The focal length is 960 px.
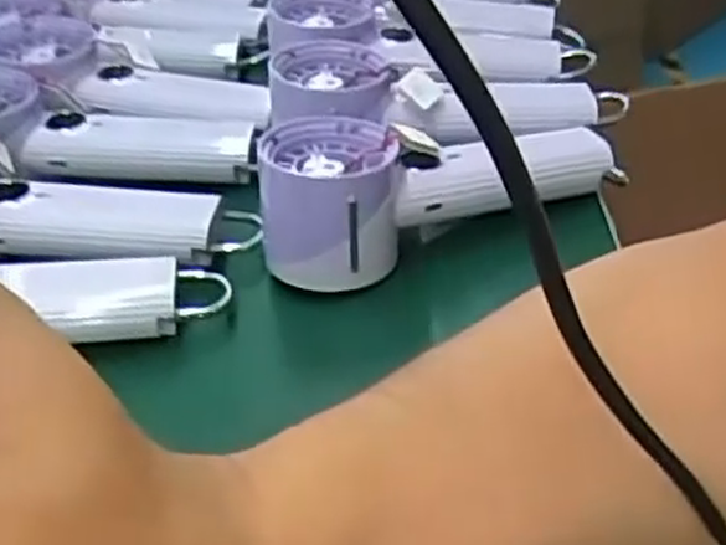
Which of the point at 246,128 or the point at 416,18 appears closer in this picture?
the point at 416,18

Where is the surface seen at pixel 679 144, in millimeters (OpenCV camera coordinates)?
(429, -173, 1265)

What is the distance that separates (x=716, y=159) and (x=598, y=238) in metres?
0.901

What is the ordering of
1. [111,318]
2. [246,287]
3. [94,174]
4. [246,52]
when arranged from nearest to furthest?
[111,318], [246,287], [94,174], [246,52]

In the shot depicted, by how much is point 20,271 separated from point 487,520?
0.903 feet

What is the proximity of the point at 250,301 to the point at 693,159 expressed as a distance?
0.986 meters

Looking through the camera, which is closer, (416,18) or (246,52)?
(416,18)

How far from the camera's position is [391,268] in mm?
457

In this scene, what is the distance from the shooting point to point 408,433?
0.217 meters

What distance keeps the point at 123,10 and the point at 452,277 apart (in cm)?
34.5

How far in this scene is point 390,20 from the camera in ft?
1.912

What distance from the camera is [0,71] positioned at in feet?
1.843

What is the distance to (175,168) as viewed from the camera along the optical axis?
53.9 cm

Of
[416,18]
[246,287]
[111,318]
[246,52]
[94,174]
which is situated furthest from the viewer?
[246,52]

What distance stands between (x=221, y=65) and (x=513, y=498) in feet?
1.522

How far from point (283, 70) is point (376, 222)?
121mm

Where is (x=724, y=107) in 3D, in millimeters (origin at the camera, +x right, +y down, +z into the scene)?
(482, -220, 1243)

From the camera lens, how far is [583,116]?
0.515 m

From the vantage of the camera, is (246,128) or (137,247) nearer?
(137,247)

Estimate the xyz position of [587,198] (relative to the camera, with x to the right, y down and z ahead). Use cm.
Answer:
(11.5, -3.8, 48.2)

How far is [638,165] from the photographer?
4.203 feet

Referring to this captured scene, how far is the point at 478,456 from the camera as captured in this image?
0.739 feet

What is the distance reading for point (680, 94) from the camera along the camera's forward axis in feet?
3.985
